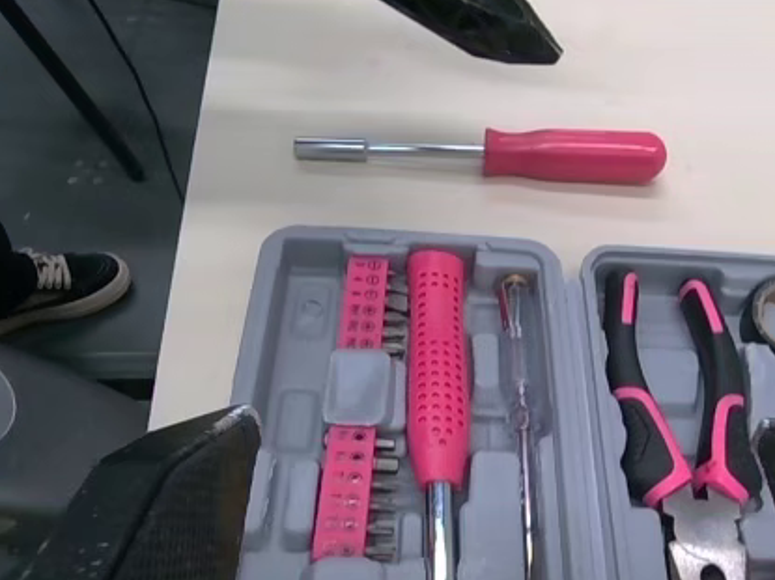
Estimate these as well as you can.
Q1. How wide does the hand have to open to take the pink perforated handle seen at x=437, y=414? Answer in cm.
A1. 2.0cm

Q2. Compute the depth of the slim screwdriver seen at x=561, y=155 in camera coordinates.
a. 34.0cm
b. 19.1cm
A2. a.

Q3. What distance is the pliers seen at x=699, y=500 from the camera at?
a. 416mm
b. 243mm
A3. b.

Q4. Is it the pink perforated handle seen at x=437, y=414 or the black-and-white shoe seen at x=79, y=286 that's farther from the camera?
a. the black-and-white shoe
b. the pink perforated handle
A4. a.

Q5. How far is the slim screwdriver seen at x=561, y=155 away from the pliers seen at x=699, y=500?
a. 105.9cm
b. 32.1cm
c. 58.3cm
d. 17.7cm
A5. d.

